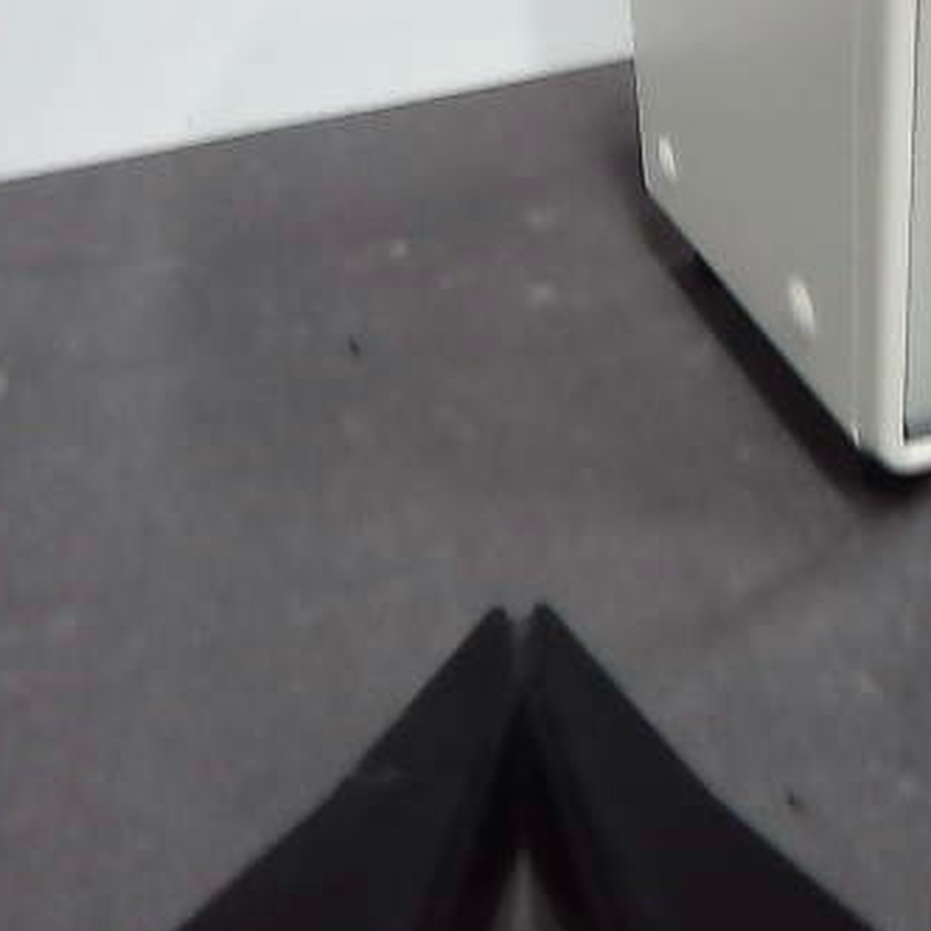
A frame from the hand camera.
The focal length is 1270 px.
**What planar move lines the claw up with the oven at column 769, row 29, no forward motion in inches? Just the number. Count right and down as positive.**
+2.5, -1.1

**Along the approach axis only, how far from the fingertips to the oven at column 769, row 29 in inches? Just the number.**
9.5

